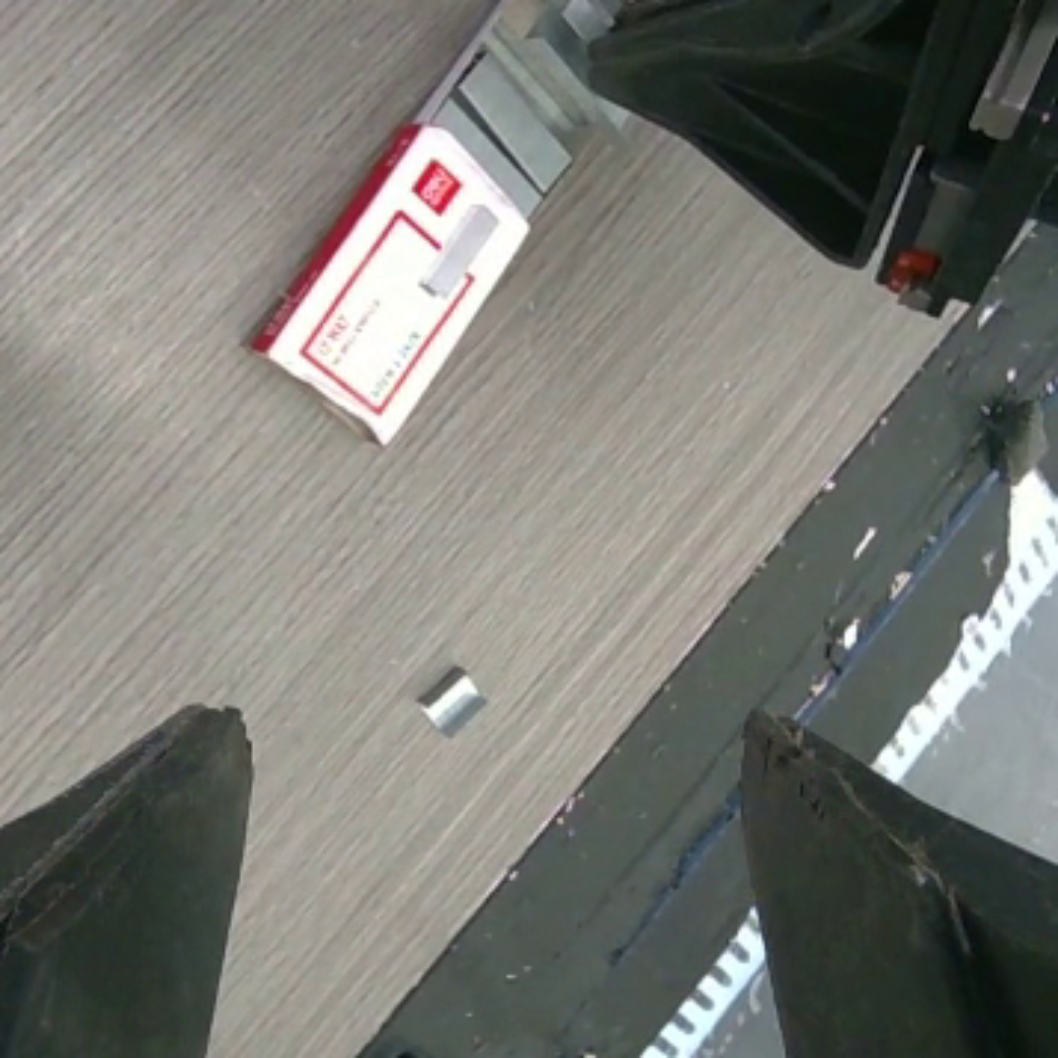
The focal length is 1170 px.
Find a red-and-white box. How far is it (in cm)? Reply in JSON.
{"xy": [398, 280], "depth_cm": 28.2}
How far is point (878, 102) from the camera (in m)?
0.223
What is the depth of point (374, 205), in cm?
27.4
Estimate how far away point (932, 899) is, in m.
0.085
